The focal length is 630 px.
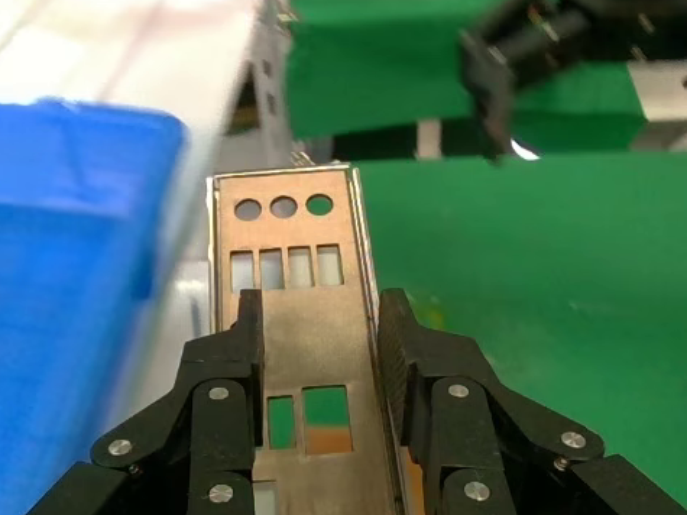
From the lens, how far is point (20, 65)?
513 mm

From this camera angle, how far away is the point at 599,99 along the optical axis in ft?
4.413

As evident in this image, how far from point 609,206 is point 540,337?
23.3cm

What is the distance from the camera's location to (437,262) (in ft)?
2.416

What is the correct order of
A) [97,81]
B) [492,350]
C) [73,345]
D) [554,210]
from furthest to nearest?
[554,210] > [492,350] > [97,81] > [73,345]

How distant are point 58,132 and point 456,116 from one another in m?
1.170

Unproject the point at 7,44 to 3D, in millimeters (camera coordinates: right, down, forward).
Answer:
(-292, -186, 530)

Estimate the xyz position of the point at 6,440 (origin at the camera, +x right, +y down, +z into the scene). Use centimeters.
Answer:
(-14.7, 8.0, 25.6)

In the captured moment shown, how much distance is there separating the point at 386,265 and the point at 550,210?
0.716 ft

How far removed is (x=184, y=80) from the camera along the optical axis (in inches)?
20.09

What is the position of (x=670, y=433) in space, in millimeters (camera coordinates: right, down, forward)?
(288, 157, 576)

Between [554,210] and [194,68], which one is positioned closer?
[194,68]

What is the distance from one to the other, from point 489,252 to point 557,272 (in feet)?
0.250

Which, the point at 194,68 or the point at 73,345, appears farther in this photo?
the point at 194,68

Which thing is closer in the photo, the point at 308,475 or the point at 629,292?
the point at 308,475

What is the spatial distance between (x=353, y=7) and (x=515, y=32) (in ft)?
3.314

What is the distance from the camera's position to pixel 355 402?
0.165 m

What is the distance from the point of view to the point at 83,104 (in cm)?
34.0

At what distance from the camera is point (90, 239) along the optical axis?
354 mm

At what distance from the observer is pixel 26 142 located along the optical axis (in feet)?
1.144

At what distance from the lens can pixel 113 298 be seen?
0.268 metres

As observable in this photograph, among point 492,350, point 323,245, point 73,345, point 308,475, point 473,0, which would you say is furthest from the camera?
point 473,0

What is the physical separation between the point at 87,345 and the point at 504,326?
49.8 centimetres
